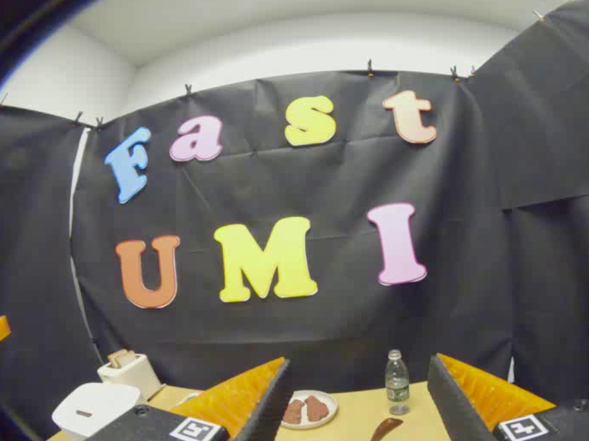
Weighing the spot at pixel (291, 170) against the spot at pixel (213, 411) for camera distance, the nearer is the spot at pixel (213, 411).
The distance between the camera and the spot at pixel (521, 175) comes out to 0.72 m.
Along the viewing axis, the spot at pixel (310, 55) lies beyond the spot at pixel (158, 315) by 0.16 m.
